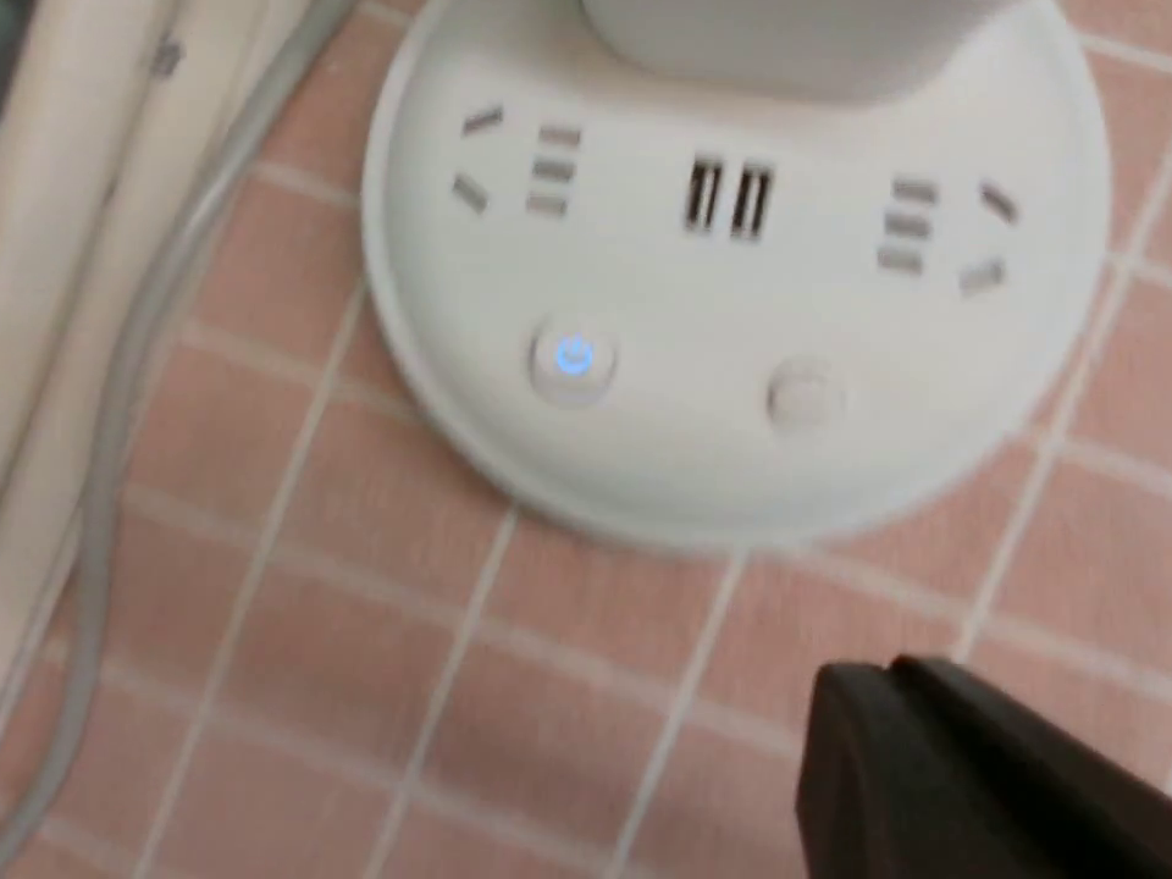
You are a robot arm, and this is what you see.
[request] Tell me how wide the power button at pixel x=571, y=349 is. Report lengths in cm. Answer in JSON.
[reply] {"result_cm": 1.5}
